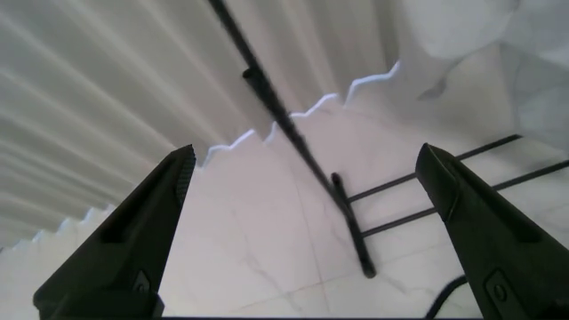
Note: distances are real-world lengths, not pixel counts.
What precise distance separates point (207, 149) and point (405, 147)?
945 mm

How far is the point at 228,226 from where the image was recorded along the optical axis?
1.25 meters

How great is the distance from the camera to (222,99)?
4.089 ft

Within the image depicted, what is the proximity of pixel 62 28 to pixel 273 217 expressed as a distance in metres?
0.96

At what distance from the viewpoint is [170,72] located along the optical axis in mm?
1117

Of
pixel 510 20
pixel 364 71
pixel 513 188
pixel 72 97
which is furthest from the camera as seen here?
pixel 364 71

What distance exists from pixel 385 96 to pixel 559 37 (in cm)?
80.9

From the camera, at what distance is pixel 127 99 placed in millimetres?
1126

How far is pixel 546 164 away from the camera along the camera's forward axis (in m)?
0.88

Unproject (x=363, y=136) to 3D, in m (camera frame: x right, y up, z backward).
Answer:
(0.335, 0.101, -1.198)

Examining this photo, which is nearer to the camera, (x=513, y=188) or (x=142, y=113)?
(x=513, y=188)

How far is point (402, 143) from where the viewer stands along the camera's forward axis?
1110mm

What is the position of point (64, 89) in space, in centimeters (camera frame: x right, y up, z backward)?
(-79.1, 25.9, -103.1)

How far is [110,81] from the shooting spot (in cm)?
105.9

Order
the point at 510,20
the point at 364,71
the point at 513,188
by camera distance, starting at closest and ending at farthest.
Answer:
the point at 510,20 → the point at 513,188 → the point at 364,71

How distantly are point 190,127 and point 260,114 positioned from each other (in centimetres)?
33.7

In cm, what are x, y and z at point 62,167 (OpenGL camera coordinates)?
(-103.1, -3.2, -133.4)

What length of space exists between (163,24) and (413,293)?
1167 mm

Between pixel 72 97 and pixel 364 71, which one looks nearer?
pixel 72 97

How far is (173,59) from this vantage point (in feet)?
3.54

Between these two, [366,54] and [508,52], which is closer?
[508,52]

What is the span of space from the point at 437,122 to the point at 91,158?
59.34 inches

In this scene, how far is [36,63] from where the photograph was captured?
0.94 metres
